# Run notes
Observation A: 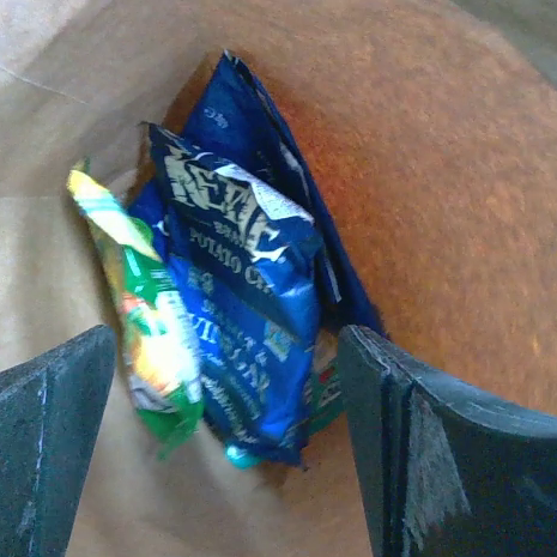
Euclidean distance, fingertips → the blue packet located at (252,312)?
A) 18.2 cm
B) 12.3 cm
B)
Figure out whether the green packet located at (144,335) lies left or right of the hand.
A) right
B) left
B)
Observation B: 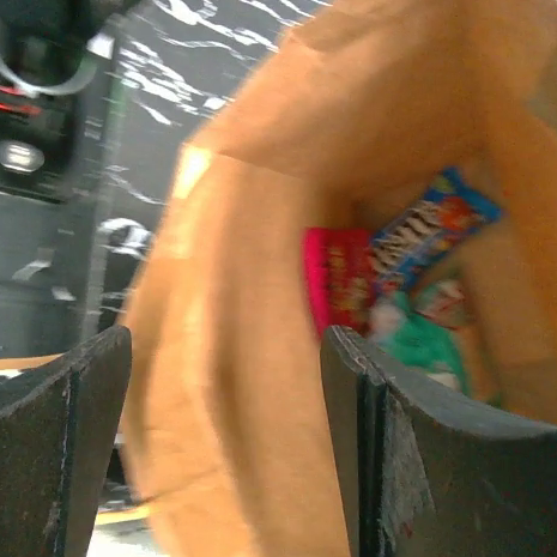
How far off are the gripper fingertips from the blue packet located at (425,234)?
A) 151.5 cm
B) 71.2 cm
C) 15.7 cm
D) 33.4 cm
D)
